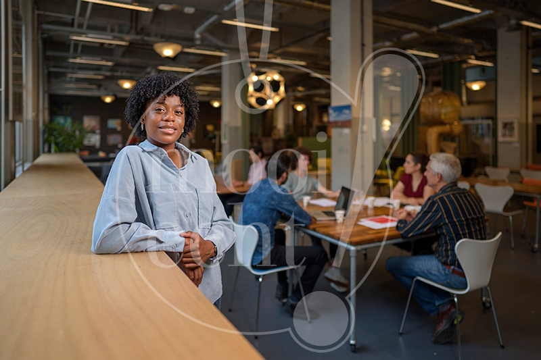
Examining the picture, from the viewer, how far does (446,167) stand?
296cm

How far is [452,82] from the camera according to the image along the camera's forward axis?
1173cm

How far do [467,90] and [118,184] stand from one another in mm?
15518

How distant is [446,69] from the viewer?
11.8m

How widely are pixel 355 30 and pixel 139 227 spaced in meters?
5.82

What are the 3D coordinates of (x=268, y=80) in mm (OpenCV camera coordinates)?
(-51, -2163, 8203)

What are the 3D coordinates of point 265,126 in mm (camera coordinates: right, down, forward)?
(-236, -2481, 17625)

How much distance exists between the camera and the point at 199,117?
169cm

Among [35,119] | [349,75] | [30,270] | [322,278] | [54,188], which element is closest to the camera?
[30,270]

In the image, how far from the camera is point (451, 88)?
11789mm

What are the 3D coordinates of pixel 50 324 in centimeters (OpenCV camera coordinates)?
(-42, 28, 73)

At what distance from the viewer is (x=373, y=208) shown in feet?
13.0

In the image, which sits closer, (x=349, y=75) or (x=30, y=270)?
(x=30, y=270)

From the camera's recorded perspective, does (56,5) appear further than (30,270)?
Yes

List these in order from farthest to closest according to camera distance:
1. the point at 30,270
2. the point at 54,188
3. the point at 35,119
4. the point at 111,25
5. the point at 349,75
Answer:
the point at 111,25 → the point at 35,119 → the point at 349,75 → the point at 54,188 → the point at 30,270

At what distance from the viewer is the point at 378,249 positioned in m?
5.16

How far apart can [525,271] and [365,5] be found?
4.58 m

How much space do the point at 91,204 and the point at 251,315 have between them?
1766 millimetres

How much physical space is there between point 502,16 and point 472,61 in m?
3.93

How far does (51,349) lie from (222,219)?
922mm

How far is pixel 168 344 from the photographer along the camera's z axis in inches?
26.8

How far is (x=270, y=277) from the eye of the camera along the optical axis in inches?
165

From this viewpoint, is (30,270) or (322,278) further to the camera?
(322,278)
